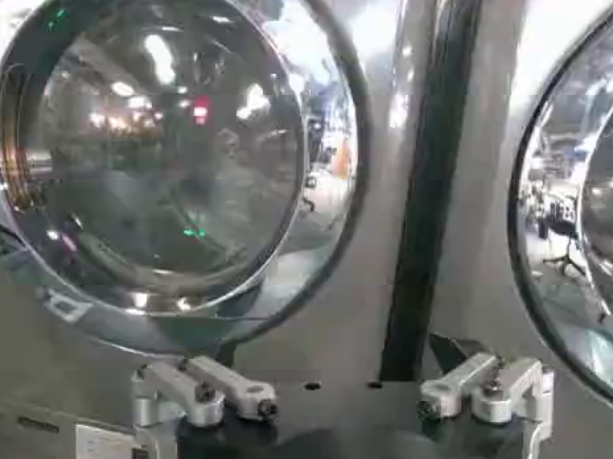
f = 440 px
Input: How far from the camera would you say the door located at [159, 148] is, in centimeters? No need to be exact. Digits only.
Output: 64
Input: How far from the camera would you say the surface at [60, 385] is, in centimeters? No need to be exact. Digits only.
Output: 68
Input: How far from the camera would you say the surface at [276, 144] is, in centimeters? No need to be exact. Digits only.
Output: 61
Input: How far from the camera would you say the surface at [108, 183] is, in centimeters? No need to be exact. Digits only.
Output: 66
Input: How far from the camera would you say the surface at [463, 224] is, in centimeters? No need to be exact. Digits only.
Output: 58
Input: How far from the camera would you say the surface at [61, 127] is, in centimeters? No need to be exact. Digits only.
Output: 66
